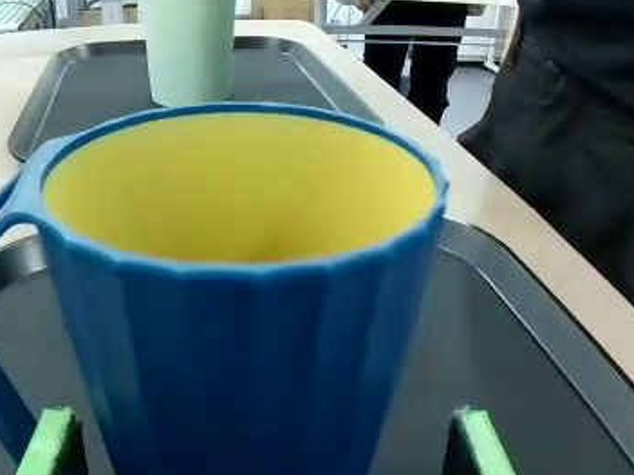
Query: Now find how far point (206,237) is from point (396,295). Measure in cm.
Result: 6.0 centimeters
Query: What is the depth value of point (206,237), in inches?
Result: 5.9 inches
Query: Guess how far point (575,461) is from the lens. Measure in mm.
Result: 213 millimeters
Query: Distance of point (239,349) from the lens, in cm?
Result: 9.5 centimeters
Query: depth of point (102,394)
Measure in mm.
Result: 113 millimeters
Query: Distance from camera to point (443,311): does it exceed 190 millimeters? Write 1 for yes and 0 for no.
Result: 1
